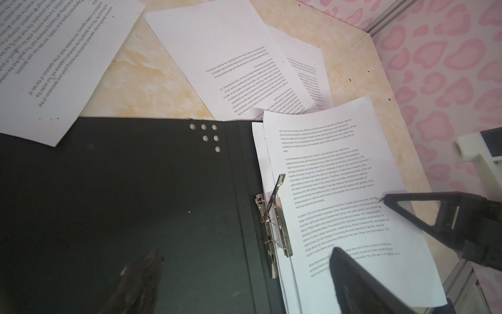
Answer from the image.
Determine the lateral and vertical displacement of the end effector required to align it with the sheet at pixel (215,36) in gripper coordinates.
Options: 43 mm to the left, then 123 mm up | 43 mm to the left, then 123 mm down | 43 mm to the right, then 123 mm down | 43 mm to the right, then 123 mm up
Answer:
43 mm to the left, then 123 mm up
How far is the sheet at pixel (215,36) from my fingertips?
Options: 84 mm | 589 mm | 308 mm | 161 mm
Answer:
308 mm
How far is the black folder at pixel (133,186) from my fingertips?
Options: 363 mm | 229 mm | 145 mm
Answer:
145 mm
